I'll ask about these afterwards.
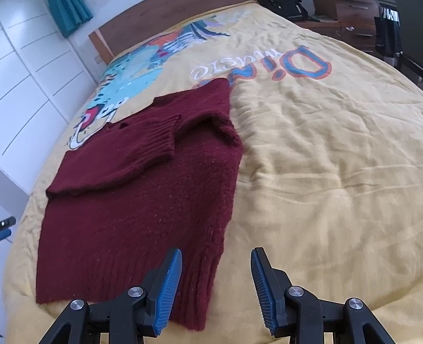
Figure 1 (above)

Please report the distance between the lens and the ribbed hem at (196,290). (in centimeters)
17 cm.

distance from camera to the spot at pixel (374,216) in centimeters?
16 cm.

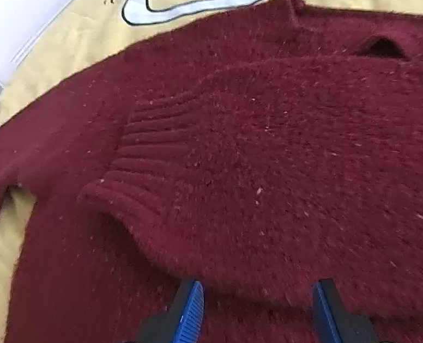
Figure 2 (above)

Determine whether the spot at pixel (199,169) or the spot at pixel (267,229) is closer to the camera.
The spot at pixel (267,229).

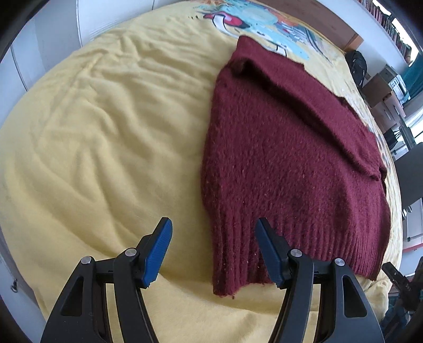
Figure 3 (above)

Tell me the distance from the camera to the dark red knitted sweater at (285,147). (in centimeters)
20 cm.

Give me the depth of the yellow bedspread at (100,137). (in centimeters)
16 cm.

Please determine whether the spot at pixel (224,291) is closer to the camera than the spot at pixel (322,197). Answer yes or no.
Yes.

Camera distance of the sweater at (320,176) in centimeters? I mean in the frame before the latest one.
16 cm.

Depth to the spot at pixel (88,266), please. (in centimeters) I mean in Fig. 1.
23 cm.

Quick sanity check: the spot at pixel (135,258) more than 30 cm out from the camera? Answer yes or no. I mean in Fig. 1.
No.

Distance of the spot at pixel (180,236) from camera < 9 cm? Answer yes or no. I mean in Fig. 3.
No.

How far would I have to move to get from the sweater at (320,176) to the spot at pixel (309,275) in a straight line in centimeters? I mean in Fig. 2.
5 cm.

